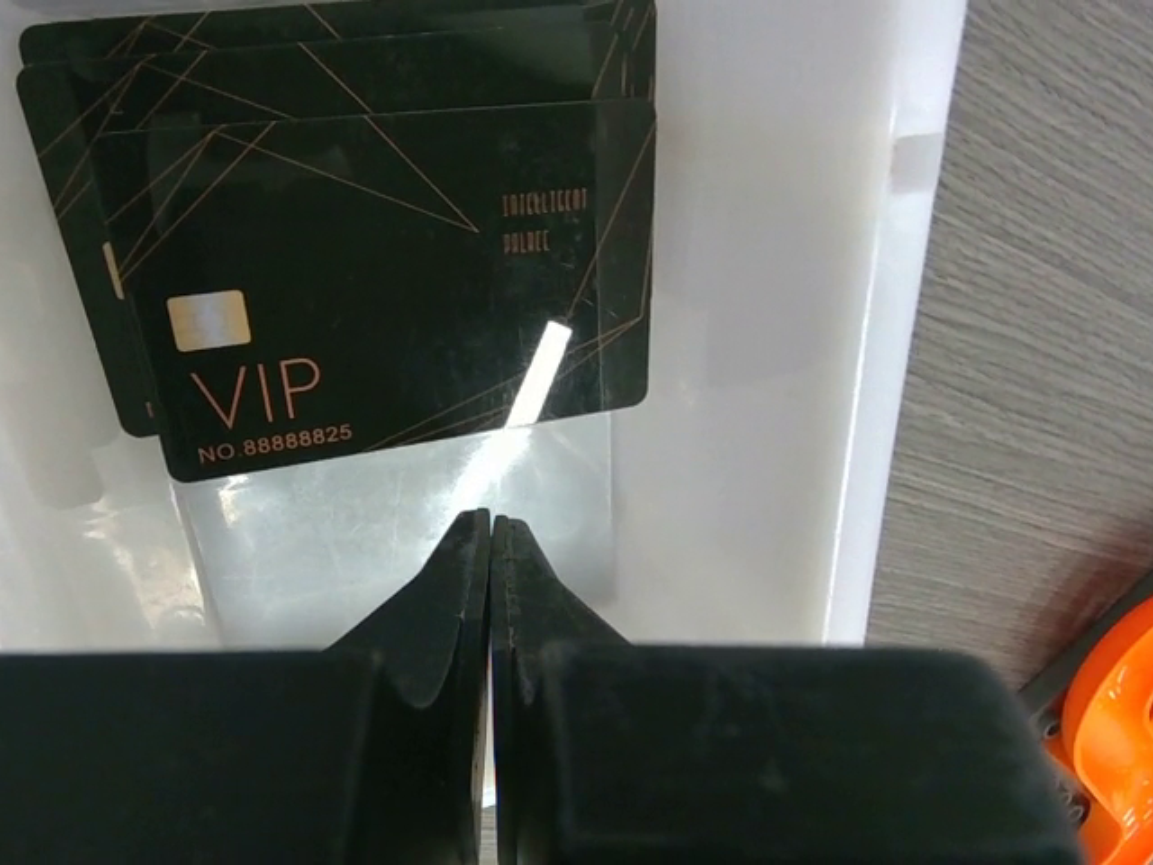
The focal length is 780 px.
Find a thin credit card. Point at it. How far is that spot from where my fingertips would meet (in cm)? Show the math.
Where the fingertips would meet: pixel (483, 531), depth ≈ 14.9 cm
Thin credit card: pixel (386, 296), depth ≈ 12.4 cm
Ahead = object depth - fingertip depth = 12.4 - 14.9 = -2.5 cm
Right of the fingertips ≈ -1.5 cm
Down from the fingertips ≈ -4.0 cm
Distance = √(ahead² + right² + down²) = √((-2.5)² + (-1.5)² + (-4.0)²) = 4.9 cm
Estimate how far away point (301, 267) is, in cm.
11.8
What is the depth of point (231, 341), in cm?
12.0
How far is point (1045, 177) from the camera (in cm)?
20.0
